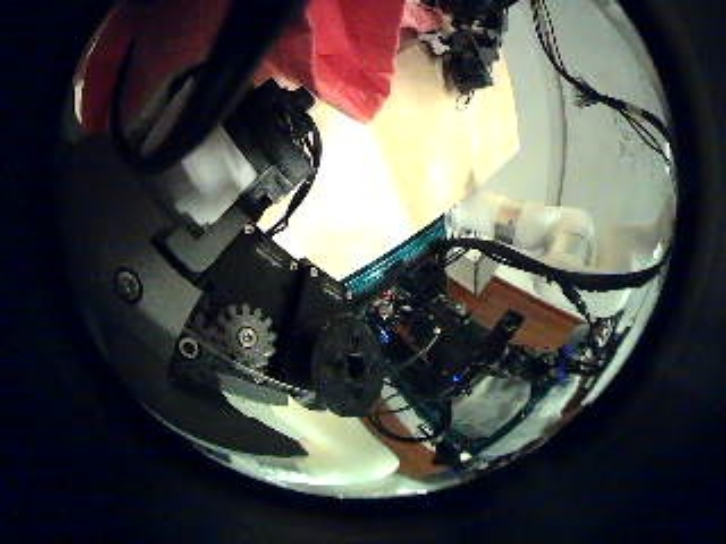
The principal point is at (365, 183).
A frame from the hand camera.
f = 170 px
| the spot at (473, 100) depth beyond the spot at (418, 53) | 7.8 cm |
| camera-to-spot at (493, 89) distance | 34.1 cm |
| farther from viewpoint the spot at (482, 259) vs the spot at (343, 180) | The spot at (482, 259) |
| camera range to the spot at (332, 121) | 19.2 cm |
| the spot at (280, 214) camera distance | 18.4 cm |
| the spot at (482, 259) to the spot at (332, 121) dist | 114.8 cm |
